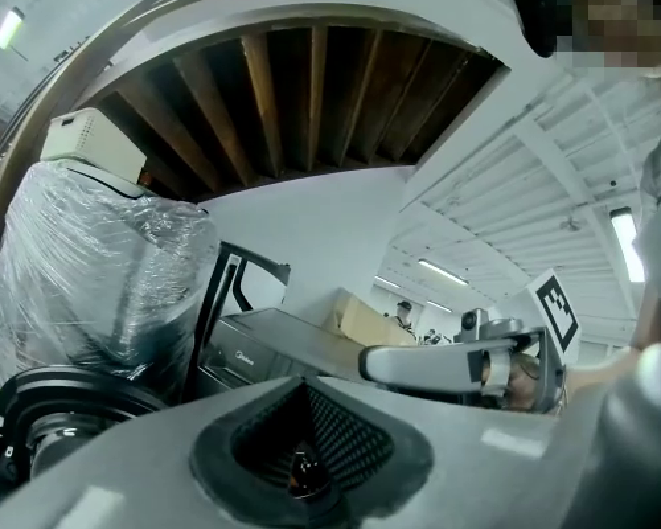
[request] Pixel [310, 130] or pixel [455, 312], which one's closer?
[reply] Pixel [310, 130]
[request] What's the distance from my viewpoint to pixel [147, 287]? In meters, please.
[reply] 0.33m
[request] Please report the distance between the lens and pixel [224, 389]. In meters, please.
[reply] 0.36m
